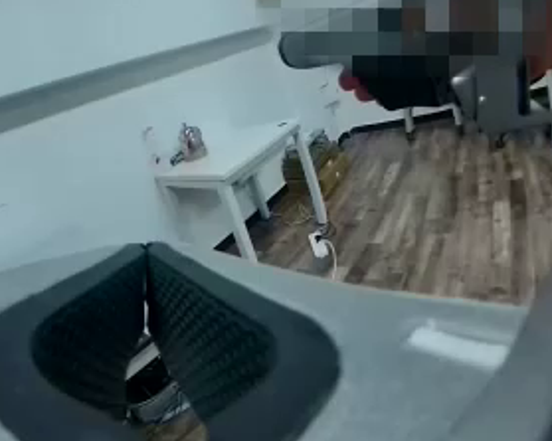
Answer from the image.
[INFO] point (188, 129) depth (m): 1.72
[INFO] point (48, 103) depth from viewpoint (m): 1.10
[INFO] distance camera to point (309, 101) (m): 3.16
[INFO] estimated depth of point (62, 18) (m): 0.96
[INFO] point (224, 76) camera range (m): 2.13
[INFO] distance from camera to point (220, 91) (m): 2.11
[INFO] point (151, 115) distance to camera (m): 1.63
